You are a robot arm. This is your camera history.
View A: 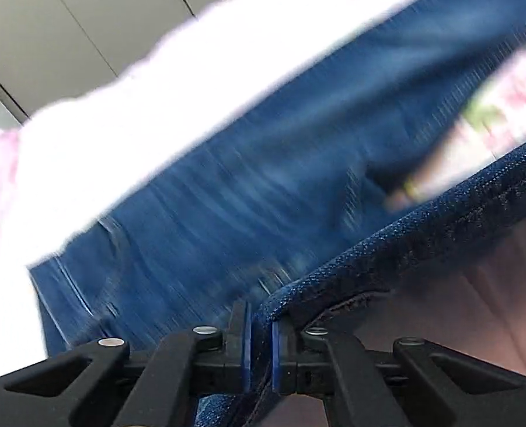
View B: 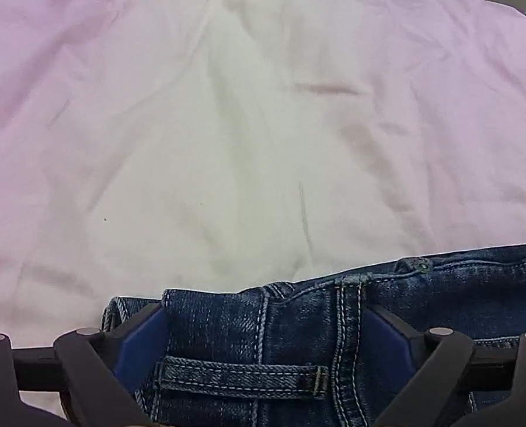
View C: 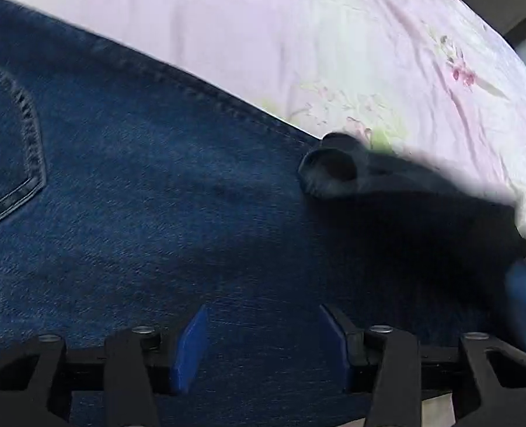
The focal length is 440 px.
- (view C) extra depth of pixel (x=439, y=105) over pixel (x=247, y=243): 26.2 centimeters
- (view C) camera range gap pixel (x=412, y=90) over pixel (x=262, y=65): 13.6 centimeters
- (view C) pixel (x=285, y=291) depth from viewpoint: 25.4 centimeters
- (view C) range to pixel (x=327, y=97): 38.2 centimeters
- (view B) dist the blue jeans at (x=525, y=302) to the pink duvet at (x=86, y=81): 29.0 centimeters
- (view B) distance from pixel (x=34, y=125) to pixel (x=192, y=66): 11.0 centimeters
